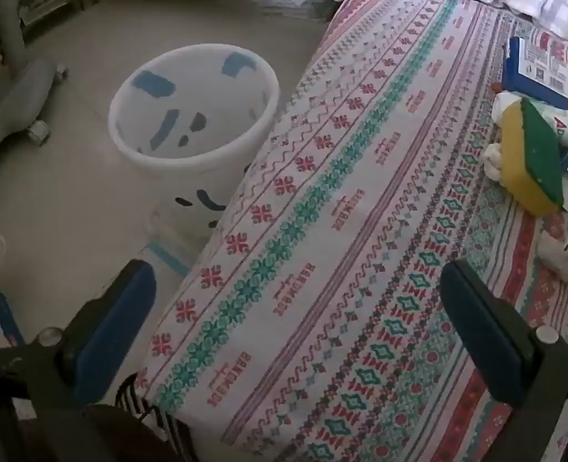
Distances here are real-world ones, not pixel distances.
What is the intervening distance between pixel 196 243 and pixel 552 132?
1.393 ft

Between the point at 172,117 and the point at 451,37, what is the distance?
0.39m

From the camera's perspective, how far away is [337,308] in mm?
207

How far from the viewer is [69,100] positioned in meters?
0.80

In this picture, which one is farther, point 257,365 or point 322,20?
point 322,20

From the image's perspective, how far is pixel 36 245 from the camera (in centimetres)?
59.0

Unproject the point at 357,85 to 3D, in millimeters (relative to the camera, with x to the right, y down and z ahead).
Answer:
(71, -139, 303)

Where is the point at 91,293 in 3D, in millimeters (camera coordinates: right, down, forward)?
(-347, 126, 545)

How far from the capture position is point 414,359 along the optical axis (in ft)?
0.62

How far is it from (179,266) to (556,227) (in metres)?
0.42

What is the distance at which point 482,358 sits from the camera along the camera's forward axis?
77 millimetres

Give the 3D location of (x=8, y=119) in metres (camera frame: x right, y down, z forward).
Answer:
(-0.746, -0.251, 0.658)

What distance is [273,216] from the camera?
0.781ft

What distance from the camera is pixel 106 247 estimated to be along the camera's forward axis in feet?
1.92

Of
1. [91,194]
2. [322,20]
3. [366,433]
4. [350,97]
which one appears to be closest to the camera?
[366,433]

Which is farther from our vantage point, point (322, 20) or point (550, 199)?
point (322, 20)

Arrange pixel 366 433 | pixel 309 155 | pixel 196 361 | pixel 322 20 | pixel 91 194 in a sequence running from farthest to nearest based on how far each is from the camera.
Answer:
pixel 322 20
pixel 91 194
pixel 309 155
pixel 196 361
pixel 366 433

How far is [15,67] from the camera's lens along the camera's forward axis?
693mm

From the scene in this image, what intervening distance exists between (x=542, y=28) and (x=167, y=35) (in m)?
1.04

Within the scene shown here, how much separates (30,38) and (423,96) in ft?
5.52

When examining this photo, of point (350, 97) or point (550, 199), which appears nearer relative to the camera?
point (550, 199)

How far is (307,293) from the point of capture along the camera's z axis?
0.21 metres

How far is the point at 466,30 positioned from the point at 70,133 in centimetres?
89.4
